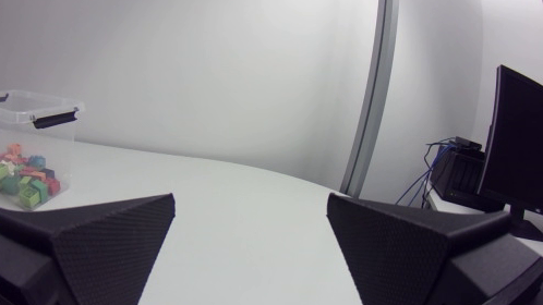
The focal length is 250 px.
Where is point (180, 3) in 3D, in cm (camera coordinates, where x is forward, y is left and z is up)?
(63.5, 27.9, 46.3)

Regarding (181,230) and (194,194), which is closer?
(181,230)

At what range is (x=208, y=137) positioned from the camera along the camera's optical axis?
2.602 feet

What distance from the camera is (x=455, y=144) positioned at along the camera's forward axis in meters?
0.851

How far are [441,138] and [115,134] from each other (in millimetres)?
1583

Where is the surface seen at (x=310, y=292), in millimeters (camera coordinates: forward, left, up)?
(309, -57, -199)

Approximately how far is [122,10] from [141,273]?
2.683 ft

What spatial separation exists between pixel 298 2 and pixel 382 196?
3.124 ft

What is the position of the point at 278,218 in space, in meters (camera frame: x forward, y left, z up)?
(0.510, -0.016, -0.139)

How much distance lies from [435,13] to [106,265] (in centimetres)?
151.2

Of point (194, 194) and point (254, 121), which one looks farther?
point (254, 121)

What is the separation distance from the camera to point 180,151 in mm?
775

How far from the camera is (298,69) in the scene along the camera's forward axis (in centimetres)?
82.3

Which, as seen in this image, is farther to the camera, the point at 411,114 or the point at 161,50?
the point at 411,114

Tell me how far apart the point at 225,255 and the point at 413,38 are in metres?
1.179

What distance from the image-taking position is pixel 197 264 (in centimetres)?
32.0

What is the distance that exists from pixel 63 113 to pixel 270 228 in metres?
0.438

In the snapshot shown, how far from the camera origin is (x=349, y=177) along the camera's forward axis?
748 mm

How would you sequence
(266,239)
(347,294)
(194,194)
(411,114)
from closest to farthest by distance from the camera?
1. (347,294)
2. (266,239)
3. (194,194)
4. (411,114)

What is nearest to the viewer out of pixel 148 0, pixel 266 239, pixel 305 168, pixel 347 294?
pixel 347 294

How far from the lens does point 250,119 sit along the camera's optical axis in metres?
0.821

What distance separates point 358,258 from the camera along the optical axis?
3.13 inches

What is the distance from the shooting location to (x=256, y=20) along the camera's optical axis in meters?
0.728
